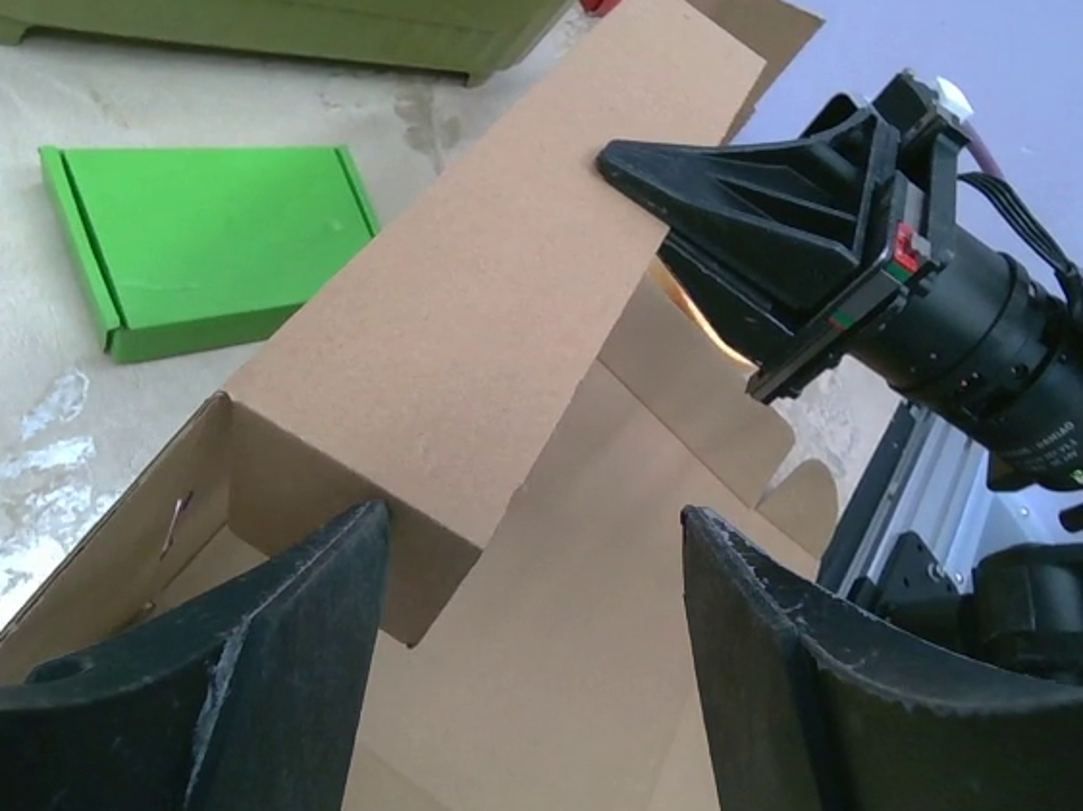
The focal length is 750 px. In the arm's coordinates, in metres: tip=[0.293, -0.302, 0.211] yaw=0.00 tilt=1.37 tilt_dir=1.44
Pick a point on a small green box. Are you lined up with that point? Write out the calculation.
Small green box: pixel (201, 247)
Going straight down, the gripper lands at: (516, 529)
Error right in the picture ≈ -0.063 m
Error up in the picture ≈ 0.154 m
Picture right, in the arm's axes = (cos(yaw), sin(yaw)) = (cos(0.00), sin(0.00)) = (1.000, 0.000)
Picture up, in the arm's axes = (-sin(yaw), cos(yaw)) = (0.000, 1.000)
Move = error right × picture right + error up × picture up = -0.063 × (1.000, 0.000) + 0.154 × (0.000, 1.000) = (-0.063, 0.154) m
Target = tip + move = (0.293, -0.302) + (-0.063, 0.154) = (0.230, -0.148) m
Length of the move = √((-0.063)² + 0.154²) = 0.166 m
Lined up (within 0.02 m)? 0.166 ≥ 0.02, so no
